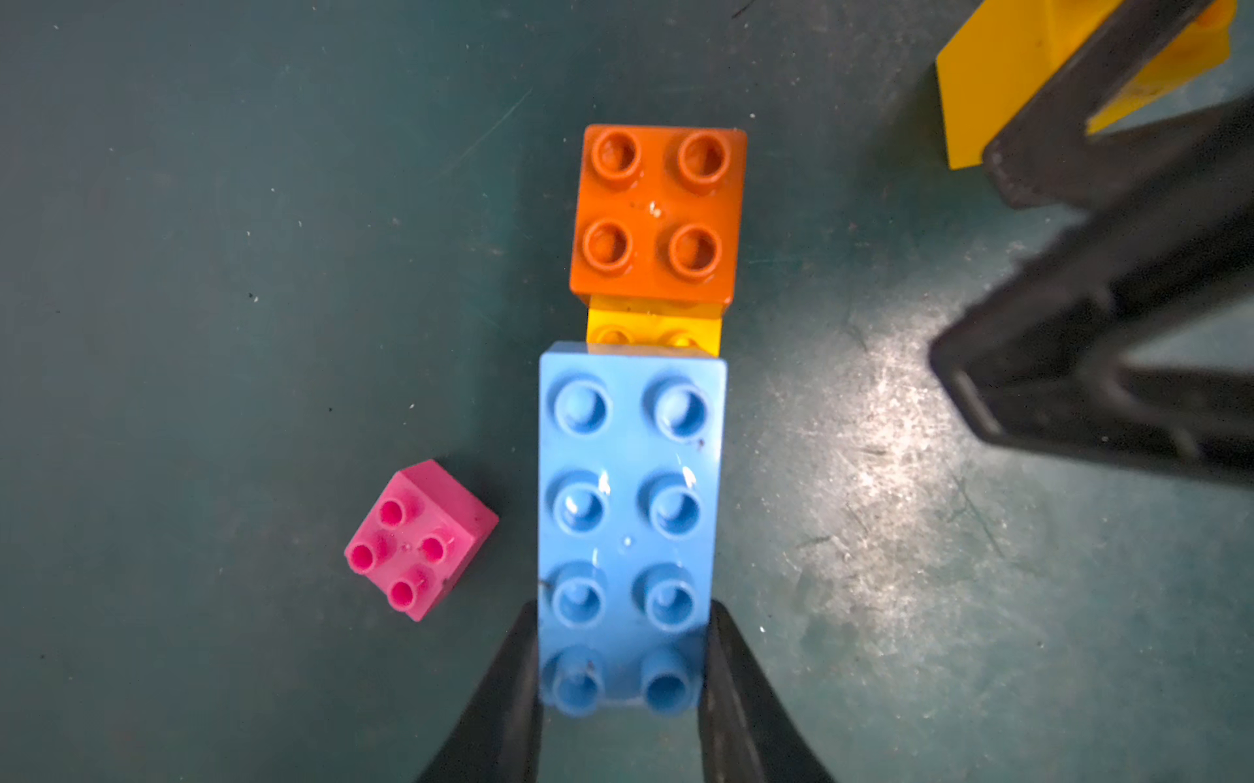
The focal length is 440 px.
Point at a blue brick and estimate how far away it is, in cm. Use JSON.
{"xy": [629, 403], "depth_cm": 7.9}
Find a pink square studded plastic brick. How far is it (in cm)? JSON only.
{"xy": [420, 536], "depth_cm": 13.0}
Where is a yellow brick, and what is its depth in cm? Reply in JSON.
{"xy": [1016, 39], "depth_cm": 9.6}
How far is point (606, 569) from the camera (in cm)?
8.2
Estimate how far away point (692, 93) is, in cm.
13.4
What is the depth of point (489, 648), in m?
0.146
